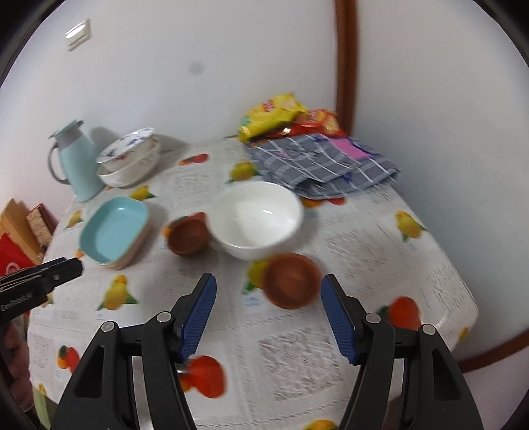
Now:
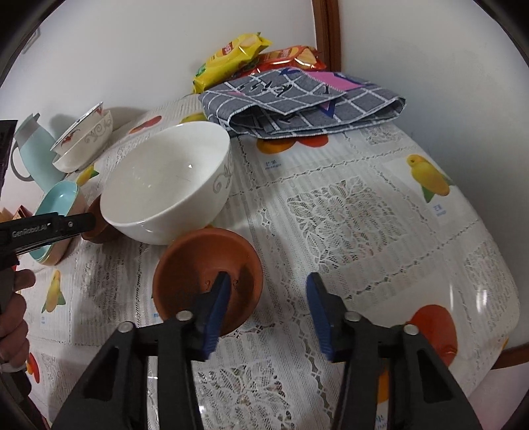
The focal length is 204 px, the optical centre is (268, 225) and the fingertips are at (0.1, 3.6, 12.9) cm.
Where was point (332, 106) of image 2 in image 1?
[350, 174]
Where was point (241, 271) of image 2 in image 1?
[307, 277]
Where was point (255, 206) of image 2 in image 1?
[304, 241]
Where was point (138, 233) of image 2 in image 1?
[245, 253]
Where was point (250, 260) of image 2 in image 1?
[314, 273]
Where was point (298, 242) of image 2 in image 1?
[331, 263]
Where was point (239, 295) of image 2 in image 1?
[305, 291]
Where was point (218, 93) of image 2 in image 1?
[271, 154]
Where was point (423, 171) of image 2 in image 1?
[405, 223]
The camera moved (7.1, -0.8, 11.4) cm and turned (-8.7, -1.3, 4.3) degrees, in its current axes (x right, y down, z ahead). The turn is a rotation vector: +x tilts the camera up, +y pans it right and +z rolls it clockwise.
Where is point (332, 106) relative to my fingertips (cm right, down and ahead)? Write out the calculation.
Match in image 1: (350, 174)
Lens distortion: too large to triangulate
Estimated depth ~ 22.4 cm
Right of the camera ~ 8.3 cm
Down from the camera ~ -15.6 cm
Offset = (right, down, depth) - fingertips = (8.3, -15.6, 22.4) - (0.1, 3.6, 12.9) = (8.2, -19.2, 9.5) cm
Between the fingers? no
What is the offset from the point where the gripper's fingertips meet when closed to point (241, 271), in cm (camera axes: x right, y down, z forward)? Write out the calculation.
Match in image 1: (307, 277)
Lens distortion: small
Without the rotation = (307, 277) rotated by (8.7, 1.3, -4.3) degrees = (313, 242)
Shift in x = 313 - 241 = 72 px
Pixels from centre = 313 - 268 = 45 px
Depth = (focal length * move right - pixels from centre * move ahead) / shift = (204 * 7.1 - 45 * 11.4) / 72 = (1448.4 - 513) / 72 = 935.4 / 72 = 13.0 cm
Right of the camera = (x - centre x) * depth / focal length = (241 - 268) * 13.0 / 204 = -1.7 cm
Down from the camera = (y - centre y) * depth / focal length = (271 - 225) * 13.0 / 204 = 2.9 cm
Offset = (right, down, depth) - fingertips = (-1.7, 2.9, 13.0) - (0.1, 3.6, 12.9) = (-1.8, -0.7, 0.1) cm
Between the fingers? yes
